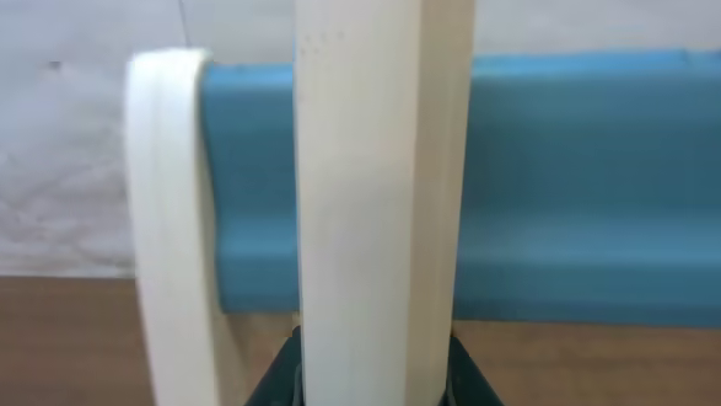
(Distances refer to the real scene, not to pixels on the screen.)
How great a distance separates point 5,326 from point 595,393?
58.6 centimetres

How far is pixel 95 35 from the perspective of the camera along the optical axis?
15.10 inches

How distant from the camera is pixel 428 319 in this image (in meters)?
0.062

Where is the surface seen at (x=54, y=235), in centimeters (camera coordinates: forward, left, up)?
(47.8, 36.1, -3.8)

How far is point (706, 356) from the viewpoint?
1.101 feet

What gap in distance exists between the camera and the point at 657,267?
0.077 meters

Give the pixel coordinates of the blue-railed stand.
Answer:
(592, 180)

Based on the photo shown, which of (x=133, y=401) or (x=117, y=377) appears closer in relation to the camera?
(x=133, y=401)

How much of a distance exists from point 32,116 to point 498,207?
50.9cm

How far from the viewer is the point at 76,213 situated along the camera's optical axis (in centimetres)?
46.1

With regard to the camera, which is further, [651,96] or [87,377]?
[87,377]

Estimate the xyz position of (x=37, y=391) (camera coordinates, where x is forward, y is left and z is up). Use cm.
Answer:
(35.8, 28.6, -16.7)

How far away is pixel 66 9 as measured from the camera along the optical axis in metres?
0.378

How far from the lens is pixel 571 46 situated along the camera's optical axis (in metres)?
0.346

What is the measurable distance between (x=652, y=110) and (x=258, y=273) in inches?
3.25

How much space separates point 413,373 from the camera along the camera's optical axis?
0.062 metres

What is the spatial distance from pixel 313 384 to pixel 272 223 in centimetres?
3.5

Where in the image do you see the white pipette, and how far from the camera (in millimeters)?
(383, 192), 55 millimeters

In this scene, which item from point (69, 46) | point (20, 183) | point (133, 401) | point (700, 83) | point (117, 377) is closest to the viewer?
point (700, 83)
